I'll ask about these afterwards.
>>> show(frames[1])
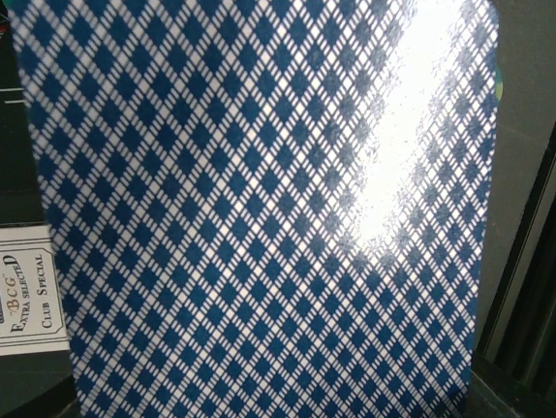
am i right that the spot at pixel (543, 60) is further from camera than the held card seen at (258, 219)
yes
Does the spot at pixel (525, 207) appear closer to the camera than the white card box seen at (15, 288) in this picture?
no
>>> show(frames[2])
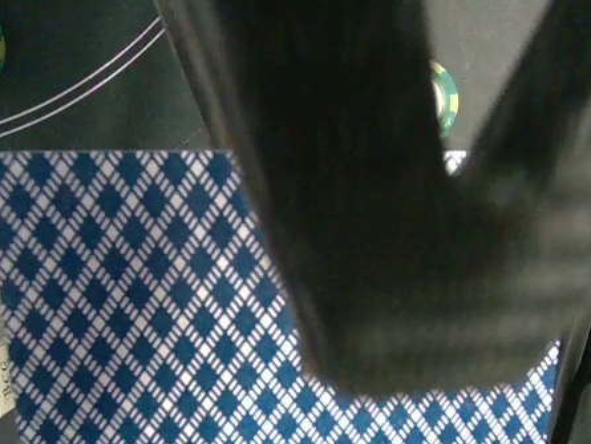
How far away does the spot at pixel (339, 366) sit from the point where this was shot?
1.3 inches
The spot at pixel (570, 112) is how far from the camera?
1.2 inches
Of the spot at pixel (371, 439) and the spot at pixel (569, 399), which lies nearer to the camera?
the spot at pixel (371, 439)
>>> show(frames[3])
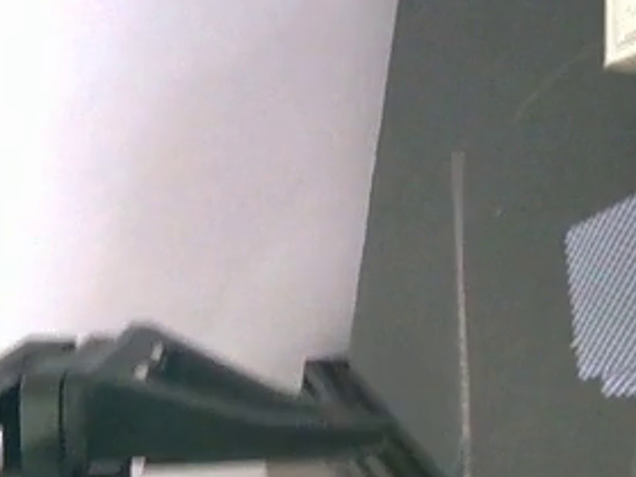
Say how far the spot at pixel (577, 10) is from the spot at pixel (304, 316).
14.3 inches
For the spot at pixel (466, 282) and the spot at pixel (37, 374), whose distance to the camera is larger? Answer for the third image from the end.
the spot at pixel (37, 374)
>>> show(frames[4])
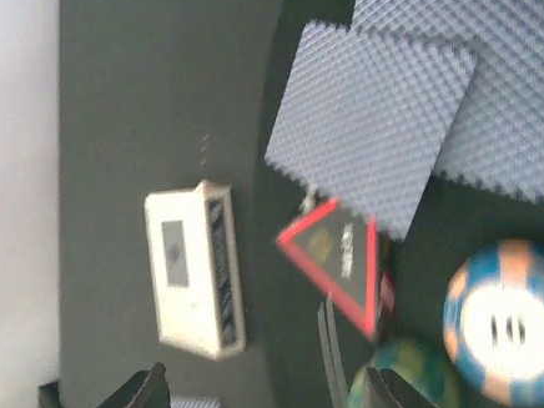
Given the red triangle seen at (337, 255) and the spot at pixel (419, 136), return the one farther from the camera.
the red triangle seen at (337, 255)
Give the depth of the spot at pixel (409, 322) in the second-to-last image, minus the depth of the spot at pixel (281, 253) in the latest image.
10.9 inches
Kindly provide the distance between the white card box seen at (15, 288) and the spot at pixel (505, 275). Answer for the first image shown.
10.6 inches
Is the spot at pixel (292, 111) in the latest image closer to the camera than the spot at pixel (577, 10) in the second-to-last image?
yes
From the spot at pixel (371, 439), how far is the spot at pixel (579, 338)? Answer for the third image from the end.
9.3 inches
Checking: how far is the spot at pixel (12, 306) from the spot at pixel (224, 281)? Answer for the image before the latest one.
5.5 inches
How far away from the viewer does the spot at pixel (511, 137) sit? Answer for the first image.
8.4 inches
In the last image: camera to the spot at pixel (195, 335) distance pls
10.6 inches
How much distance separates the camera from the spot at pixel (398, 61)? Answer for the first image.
2.0 inches
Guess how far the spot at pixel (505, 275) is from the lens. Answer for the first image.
8.9 inches
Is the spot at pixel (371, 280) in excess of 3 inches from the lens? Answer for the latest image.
yes
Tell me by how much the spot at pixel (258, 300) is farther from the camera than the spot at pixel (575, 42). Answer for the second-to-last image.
11.6 inches
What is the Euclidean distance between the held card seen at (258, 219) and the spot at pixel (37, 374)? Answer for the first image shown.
8.8 inches
